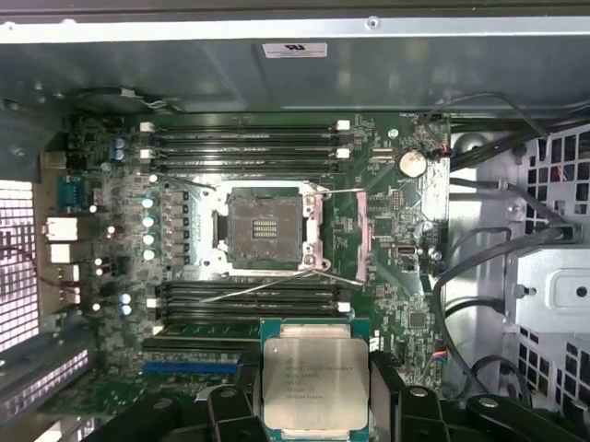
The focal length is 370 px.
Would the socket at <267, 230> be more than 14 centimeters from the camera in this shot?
yes
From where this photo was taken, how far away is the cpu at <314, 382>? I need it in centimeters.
Somewhere near 14.3 centimeters.
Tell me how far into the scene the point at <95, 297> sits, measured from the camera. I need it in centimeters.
Roughly 29.5 centimeters from the viewpoint.
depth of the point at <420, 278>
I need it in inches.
I'd say 11.4 inches.
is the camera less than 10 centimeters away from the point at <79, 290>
no
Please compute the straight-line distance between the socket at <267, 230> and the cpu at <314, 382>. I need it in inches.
6.3 inches
